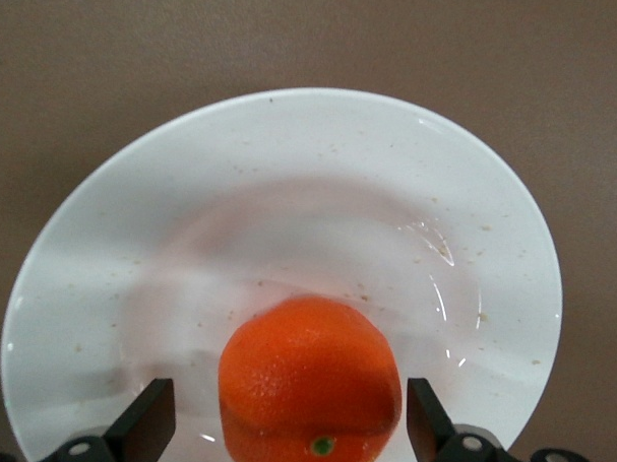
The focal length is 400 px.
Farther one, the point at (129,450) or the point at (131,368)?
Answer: The point at (131,368).
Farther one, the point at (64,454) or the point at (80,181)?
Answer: The point at (80,181).
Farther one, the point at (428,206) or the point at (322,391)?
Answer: The point at (428,206).
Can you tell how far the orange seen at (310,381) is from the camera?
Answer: 5 inches.
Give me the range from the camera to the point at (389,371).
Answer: 6 inches.
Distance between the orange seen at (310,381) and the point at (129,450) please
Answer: 2 inches.
